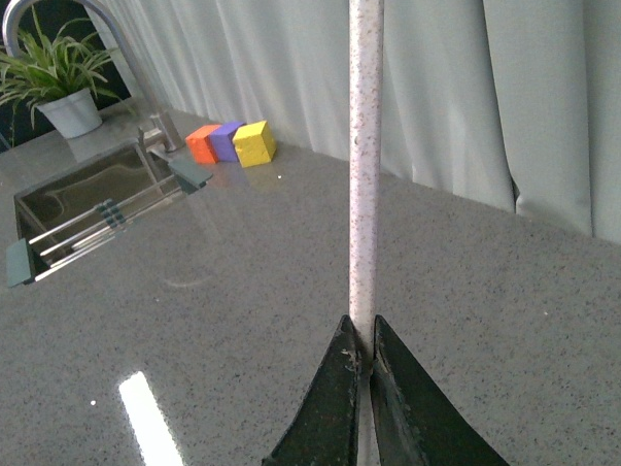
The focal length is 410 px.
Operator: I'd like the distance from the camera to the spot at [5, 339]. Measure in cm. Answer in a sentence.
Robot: Looking through the camera, the spot at [5, 339] is about 57 centimeters away.
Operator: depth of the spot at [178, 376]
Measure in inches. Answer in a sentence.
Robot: The z-distance from the camera to the spot at [178, 376] is 16 inches.
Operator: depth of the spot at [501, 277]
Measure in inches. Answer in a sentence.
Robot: From where the picture was taken, the spot at [501, 277] is about 16 inches away.
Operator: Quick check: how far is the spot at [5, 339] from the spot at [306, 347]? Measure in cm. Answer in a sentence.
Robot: Going straight from the spot at [5, 339] to the spot at [306, 347] covers 46 centimeters.
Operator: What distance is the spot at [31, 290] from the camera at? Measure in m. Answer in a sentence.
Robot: The distance between the lens and the spot at [31, 290] is 0.67 meters.
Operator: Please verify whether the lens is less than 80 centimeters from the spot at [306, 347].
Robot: yes
